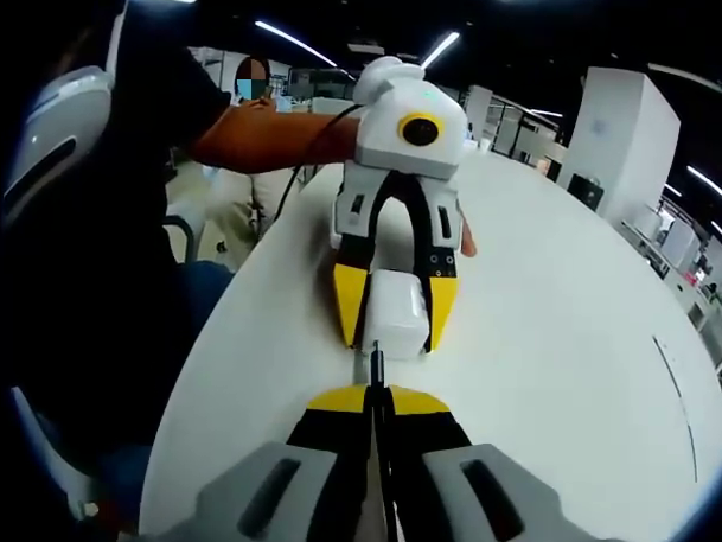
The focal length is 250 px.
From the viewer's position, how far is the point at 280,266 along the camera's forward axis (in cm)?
21.1

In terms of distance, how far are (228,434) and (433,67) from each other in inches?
289.08

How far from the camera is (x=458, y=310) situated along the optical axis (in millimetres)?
193

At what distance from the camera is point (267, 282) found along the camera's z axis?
7.59 inches

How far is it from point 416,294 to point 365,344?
0.144 ft

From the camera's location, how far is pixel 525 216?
427mm

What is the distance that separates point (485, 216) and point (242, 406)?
16.07 inches

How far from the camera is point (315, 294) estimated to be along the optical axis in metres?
0.189

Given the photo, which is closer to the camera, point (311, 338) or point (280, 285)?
point (311, 338)

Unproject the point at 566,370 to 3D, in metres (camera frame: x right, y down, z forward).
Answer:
(0.170, 0.082, 0.146)

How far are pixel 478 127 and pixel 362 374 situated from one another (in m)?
7.020

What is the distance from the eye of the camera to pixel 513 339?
171mm

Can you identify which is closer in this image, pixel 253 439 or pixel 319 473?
pixel 319 473

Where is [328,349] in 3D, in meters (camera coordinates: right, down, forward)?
(-0.020, 0.049, 0.153)

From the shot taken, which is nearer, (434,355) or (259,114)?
(434,355)

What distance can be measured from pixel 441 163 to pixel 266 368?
0.566ft

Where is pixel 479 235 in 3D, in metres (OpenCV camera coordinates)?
(0.159, -0.049, 0.311)

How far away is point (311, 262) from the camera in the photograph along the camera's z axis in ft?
0.722

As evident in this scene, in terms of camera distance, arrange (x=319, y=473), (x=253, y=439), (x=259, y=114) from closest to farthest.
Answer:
(x=319, y=473) < (x=253, y=439) < (x=259, y=114)

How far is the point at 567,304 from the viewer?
0.710ft

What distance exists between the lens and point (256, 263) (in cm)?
21.0

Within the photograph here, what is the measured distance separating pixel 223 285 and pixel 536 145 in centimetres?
682.7

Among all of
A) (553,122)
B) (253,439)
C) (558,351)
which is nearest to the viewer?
(253,439)
